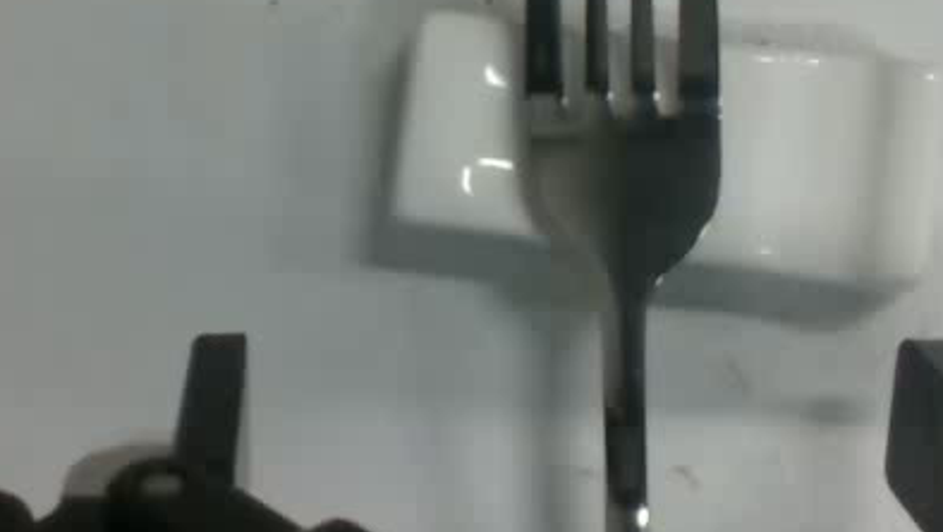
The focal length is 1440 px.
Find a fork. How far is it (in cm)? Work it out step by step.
Position in the image: (621, 173)
Edges: (532, 185), (719, 185)
Apparent size = 719 - 532 = 187 px
Actual size ≈ 2.6 cm
Depth = focal length × actual size / apparent size = 1440 × 2.6 / 187 = 20.0 cm
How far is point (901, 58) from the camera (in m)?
0.214
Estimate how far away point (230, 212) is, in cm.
23.1
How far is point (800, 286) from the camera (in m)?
0.217
